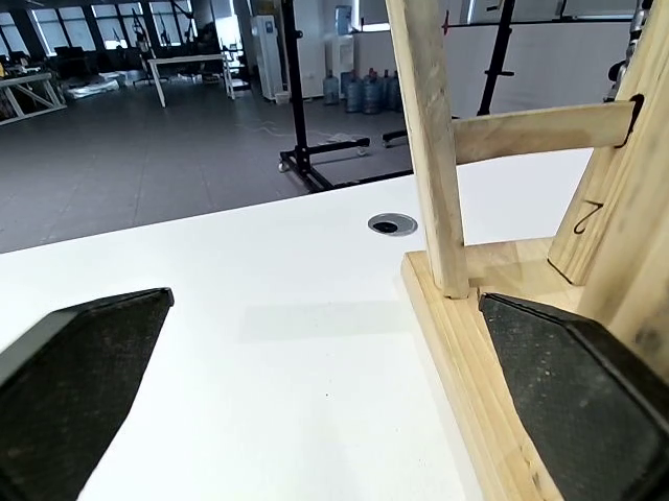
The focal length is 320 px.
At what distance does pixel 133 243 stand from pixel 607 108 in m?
0.43

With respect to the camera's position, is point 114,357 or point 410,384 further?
point 410,384

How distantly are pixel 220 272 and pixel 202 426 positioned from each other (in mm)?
152

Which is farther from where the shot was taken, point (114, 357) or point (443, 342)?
point (443, 342)

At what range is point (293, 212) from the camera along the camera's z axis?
398 mm

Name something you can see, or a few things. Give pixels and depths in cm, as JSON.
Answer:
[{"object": "seat board", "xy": [460, 344], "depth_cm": 20.3}]

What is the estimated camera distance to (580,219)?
241 mm

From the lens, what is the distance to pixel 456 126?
197 mm

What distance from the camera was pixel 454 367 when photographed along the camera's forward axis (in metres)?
0.19

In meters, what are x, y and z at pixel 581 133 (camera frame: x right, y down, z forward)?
(0.157, -0.089, 0.202)

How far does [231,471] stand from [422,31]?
0.26 m

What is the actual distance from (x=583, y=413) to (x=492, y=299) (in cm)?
3.4

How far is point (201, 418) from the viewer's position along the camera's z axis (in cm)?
19.5

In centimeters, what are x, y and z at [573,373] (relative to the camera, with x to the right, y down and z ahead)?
(4.7, 2.0, 6.3)

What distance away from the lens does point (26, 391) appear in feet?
0.17

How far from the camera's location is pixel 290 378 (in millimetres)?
215

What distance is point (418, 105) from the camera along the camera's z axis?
0.606 ft
